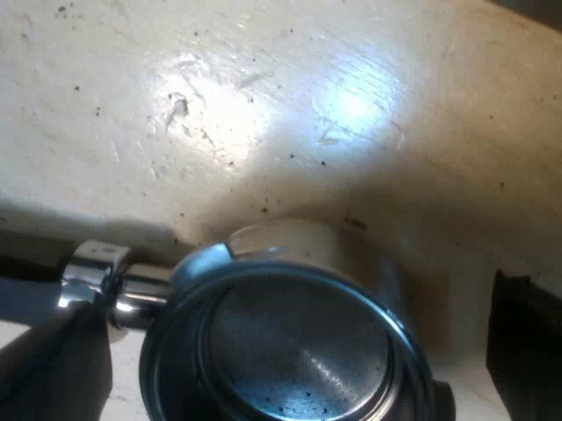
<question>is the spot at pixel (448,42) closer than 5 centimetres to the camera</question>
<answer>No.</answer>
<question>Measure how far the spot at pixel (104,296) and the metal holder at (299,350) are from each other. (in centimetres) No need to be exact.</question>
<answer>5 centimetres.</answer>
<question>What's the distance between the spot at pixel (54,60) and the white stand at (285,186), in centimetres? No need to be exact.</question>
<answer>7 centimetres.</answer>
